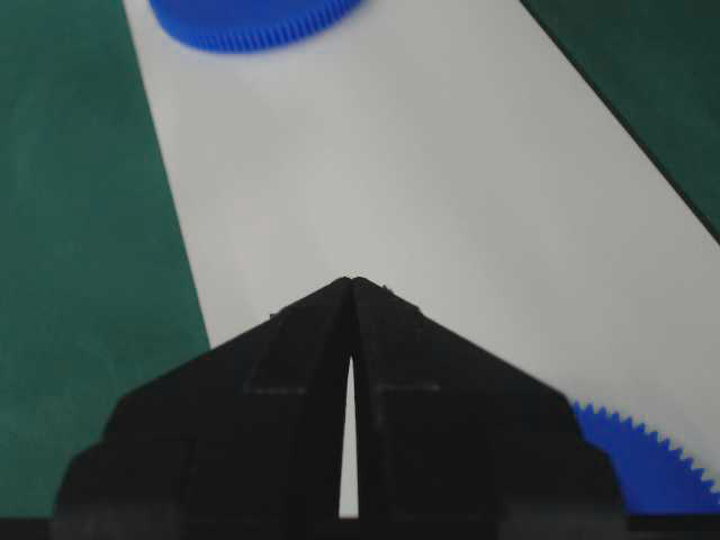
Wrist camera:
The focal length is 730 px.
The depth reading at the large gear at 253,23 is 410 mm.
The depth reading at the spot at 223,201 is 369 mm.
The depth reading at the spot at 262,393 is 93 mm.
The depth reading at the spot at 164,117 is 412 mm.
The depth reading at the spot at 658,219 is 318 mm.
